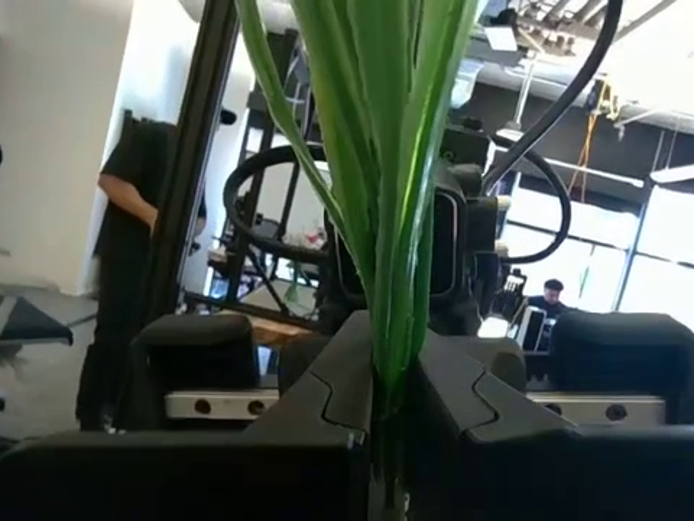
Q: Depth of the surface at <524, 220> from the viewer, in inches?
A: 176.5 in
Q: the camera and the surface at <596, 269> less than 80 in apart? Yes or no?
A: no
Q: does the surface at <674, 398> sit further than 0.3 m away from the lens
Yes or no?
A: no
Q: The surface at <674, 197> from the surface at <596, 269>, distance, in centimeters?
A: 93.9 cm
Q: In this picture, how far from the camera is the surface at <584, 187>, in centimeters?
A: 434.9 cm
